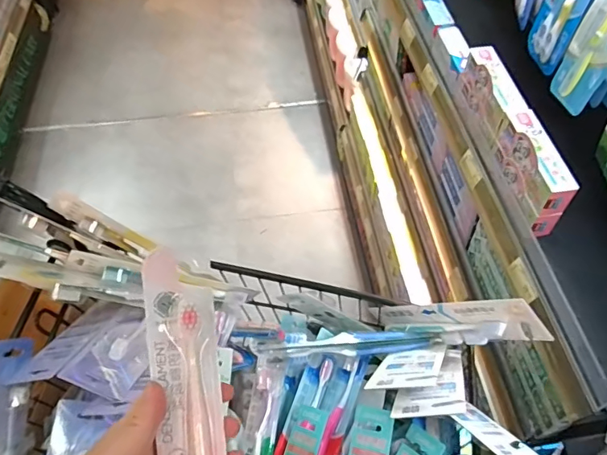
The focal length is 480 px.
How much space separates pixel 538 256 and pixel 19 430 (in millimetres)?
673

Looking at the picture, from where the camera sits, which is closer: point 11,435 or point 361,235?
point 11,435

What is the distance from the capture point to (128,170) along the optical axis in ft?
7.30

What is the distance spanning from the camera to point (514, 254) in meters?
0.69

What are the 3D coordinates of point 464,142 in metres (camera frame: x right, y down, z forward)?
(0.282, -0.147, 0.840)

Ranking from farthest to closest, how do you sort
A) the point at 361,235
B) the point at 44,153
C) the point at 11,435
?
the point at 44,153
the point at 361,235
the point at 11,435

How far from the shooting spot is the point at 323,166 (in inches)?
83.87

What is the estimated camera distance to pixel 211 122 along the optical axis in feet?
8.01

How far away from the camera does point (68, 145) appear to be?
7.569 feet

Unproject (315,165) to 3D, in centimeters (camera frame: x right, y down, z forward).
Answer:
(5.7, -27.2, 214.8)

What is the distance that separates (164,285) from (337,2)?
1923 millimetres

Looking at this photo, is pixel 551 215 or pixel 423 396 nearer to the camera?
pixel 423 396

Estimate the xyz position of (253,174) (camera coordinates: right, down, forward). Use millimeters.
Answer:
(-219, -237, 2194)

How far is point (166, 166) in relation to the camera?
2.25 m

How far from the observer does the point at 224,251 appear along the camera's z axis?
194.1cm

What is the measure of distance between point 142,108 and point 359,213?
1405 mm

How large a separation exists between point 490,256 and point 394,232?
0.55m

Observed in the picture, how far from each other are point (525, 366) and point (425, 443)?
0.993 feet

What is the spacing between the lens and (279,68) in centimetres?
262.9

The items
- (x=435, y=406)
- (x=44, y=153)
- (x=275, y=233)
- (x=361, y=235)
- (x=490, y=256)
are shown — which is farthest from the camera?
(x=44, y=153)

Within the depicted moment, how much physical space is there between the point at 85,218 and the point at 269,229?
54.16 inches

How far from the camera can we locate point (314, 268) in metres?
1.84

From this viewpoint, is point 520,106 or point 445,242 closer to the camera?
point 520,106
